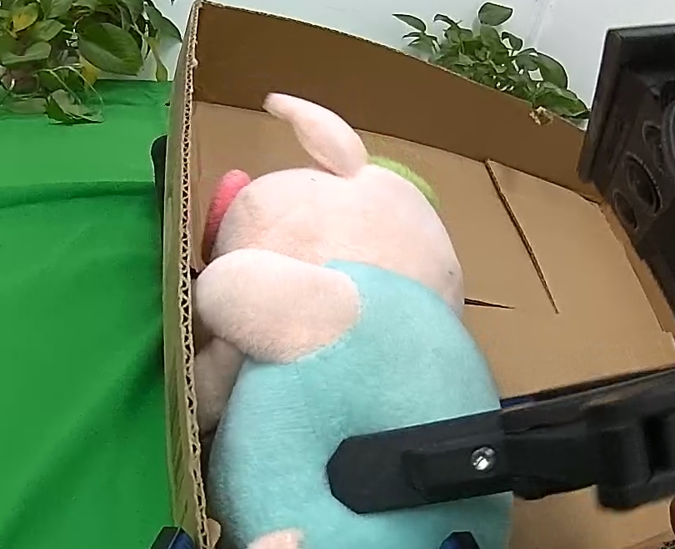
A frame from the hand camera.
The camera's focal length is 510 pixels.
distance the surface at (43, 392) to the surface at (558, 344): 30.0 cm
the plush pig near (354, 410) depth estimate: 11.9 cm
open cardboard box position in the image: (562, 243)
